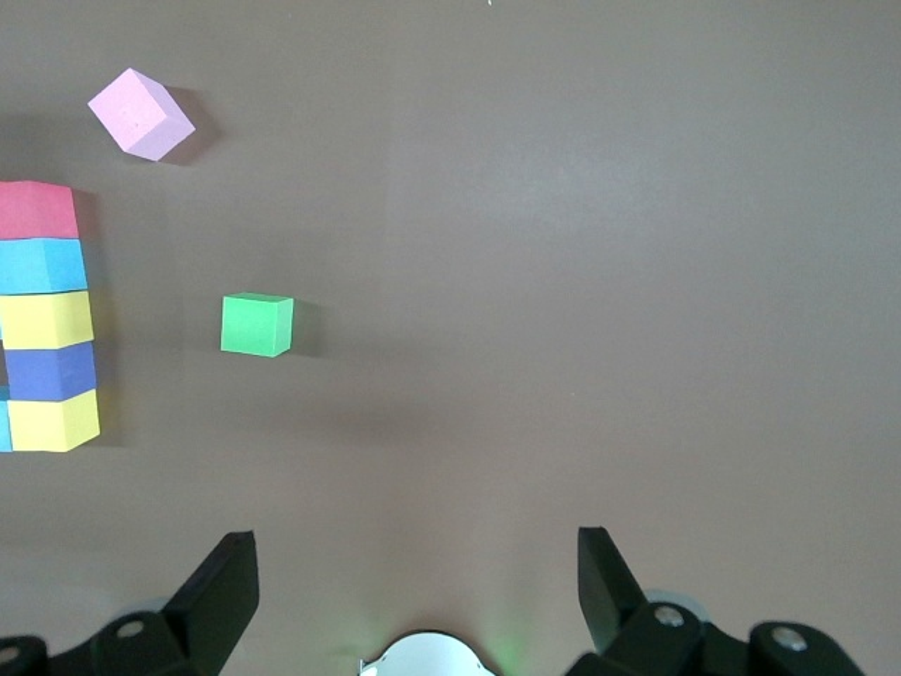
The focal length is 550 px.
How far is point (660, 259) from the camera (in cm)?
63.3
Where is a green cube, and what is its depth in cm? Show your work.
Location: (258, 323)
Opposite edges: (223, 322), (291, 327)
Size in pixels = √((291 - 223)² + (327 - 322)²) = 68 px
True size ≈ 7.5 cm
Depth = focal length × true size / size in pixels = 550 × 7.5 / 68 = 60.7 cm
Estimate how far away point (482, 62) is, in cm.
60.0
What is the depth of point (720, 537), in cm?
69.0
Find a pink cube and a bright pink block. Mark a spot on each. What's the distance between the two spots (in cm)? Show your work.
Pink cube: at (135, 109), depth ≈ 55.7 cm
Bright pink block: at (35, 210), depth ≈ 58.1 cm
Offset across the image ≈ 15.7 cm
Depth offset = 58.1 - 55.7 = 2.4 cm
Distance = √(offset across the image² + depth offset²) = √(15.7² + 2.4²) = 15.9 cm
